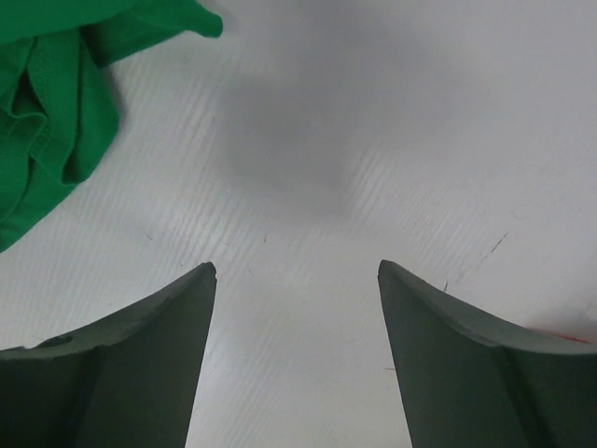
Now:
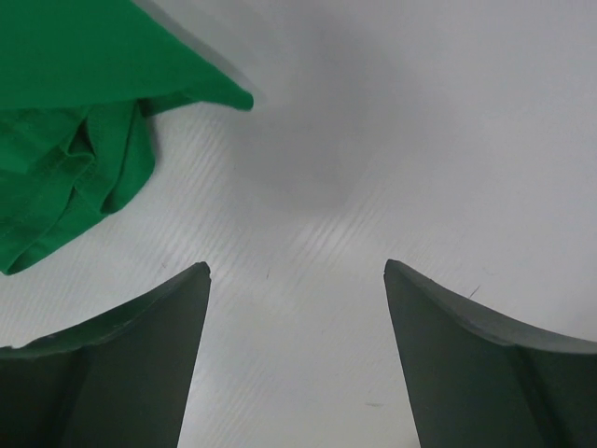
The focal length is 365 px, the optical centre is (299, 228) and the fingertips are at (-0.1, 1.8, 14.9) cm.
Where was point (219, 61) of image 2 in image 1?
out of view
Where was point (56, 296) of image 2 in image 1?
[40, 279]
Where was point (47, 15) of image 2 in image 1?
out of view
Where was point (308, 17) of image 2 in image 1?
out of view
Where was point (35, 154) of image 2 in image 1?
out of view
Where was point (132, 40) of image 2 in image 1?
out of view
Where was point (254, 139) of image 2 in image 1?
[230, 76]
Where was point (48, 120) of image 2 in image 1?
out of view
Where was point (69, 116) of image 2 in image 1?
[6, 67]
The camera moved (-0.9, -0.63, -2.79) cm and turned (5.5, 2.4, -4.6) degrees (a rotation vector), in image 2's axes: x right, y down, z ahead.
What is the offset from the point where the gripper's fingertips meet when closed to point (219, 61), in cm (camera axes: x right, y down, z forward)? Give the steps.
Same point in image 1: out of view, so can't triangulate
Estimated depth ≈ 19.1 cm
Right of the camera = (x − centre x) × depth / focal length = (219 − 299) × 19.1 / 365 = -4.2 cm
Down from the camera = (y − centre y) × depth / focal length = (61 − 228) × 19.1 / 365 = -8.7 cm
Offset = (right, down, depth) − fingertips = (-4.2, -8.7, 19.1) − (-0.1, 1.8, 14.9) = (-4.1, -10.5, 4.2) cm
Between the fingers? no
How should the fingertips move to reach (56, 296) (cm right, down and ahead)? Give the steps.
Same point in image 1: (40, 279)
Lens distortion: small
Corrected for the turn = (40, 279) rotated by (-5.5, -2.4, 4.6) degrees = (7, 295)
Shift in x = 7 − 56 = -49 px
Pixels from centre = 7 − 299 = -292 px
Depth = (focal length × move right − pixels from centre × move ahead) / shift = (365 × (-0.9) − (-292) × (-2.79)) / (-49) = (-328.5 − 814.68) / (-49) = -1143.18 / (-49) = 23.3 cm
Right of the camera ≈ -15.7 cm
Down from the camera ≈ 4.4 cm
Offset = (right, down, depth) − fingertips = (-15.7, 4.4, 23.3) − (-0.1, 1.8, 14.9) = (-15.6, 2.6, 8.4) cm
Between the fingers? no
